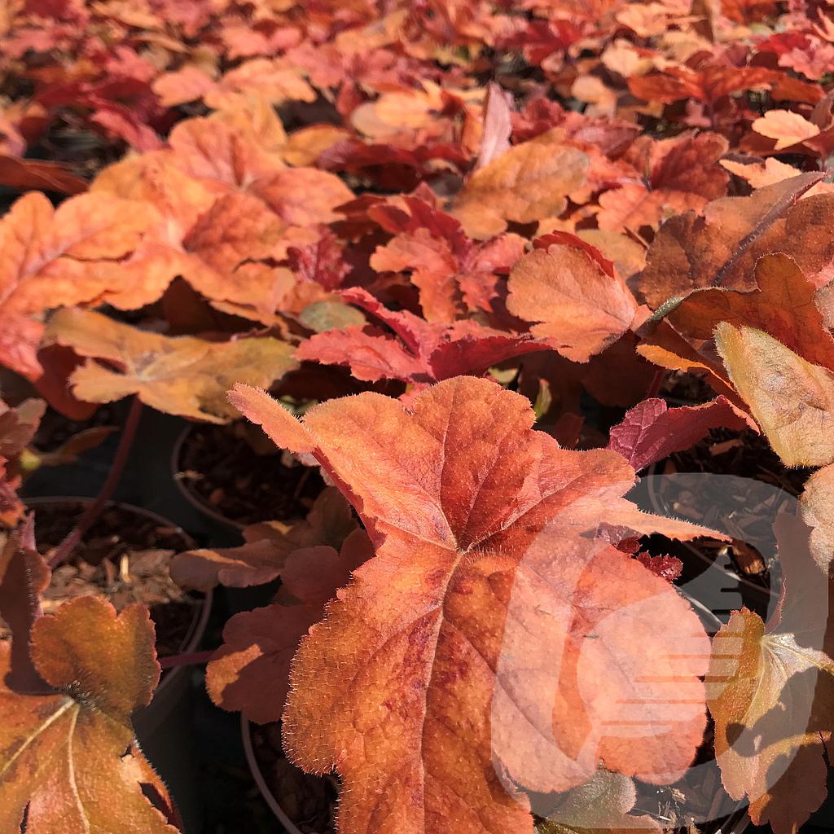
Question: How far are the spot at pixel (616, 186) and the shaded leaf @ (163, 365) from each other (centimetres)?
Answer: 22.0 centimetres.

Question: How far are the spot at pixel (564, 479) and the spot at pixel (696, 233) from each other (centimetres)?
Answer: 12.4 centimetres.

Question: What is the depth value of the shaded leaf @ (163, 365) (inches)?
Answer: 20.2 inches.

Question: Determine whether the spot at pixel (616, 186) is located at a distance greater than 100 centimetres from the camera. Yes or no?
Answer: No.

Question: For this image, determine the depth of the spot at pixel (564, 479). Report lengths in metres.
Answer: 0.351 metres.

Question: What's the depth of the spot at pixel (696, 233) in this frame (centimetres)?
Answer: 42.0 centimetres.

